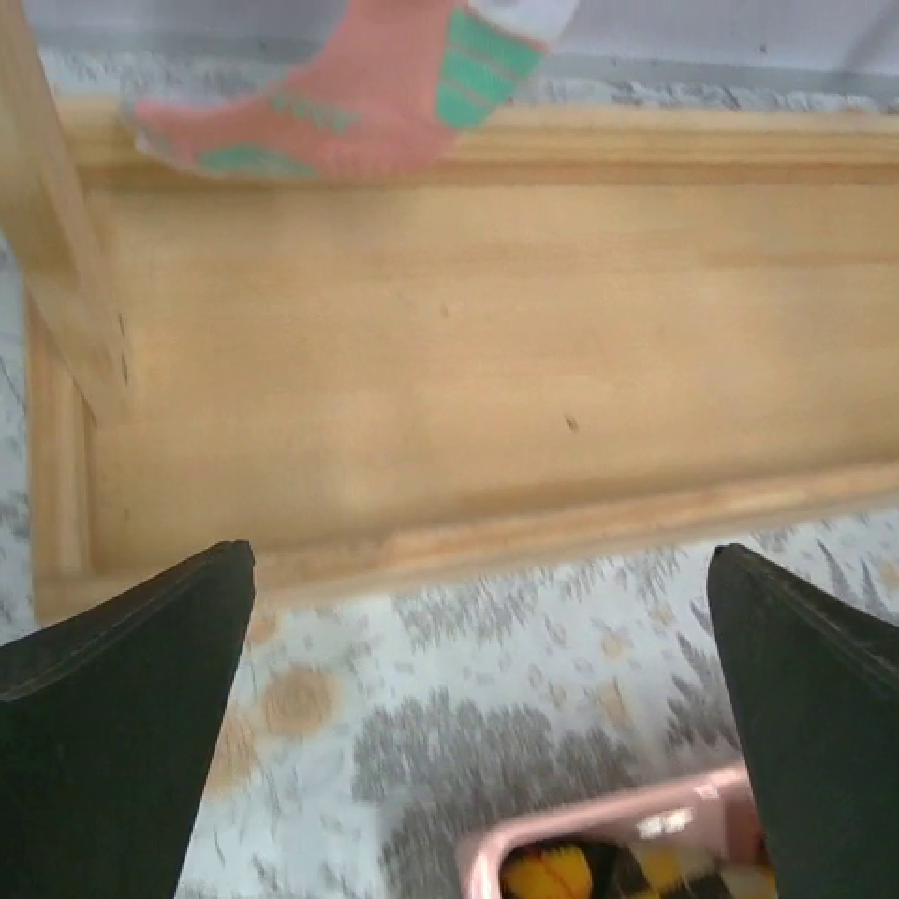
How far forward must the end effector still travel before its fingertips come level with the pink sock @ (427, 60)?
approx. 195mm
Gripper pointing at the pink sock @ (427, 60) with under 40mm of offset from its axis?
yes
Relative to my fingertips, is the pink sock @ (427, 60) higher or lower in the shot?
higher
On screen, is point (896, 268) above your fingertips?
yes
